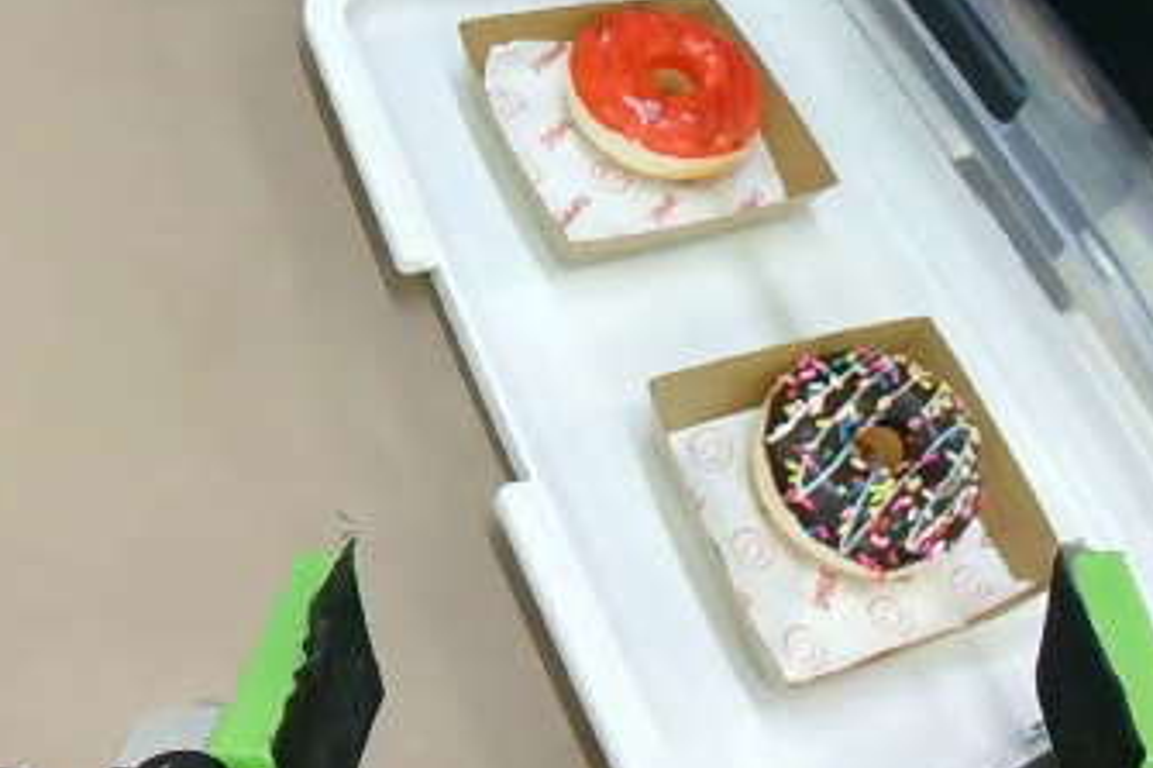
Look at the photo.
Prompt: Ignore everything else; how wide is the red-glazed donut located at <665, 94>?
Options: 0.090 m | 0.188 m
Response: 0.090 m

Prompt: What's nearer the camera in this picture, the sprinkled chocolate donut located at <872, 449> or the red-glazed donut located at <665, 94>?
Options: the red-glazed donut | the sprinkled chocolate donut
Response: the sprinkled chocolate donut

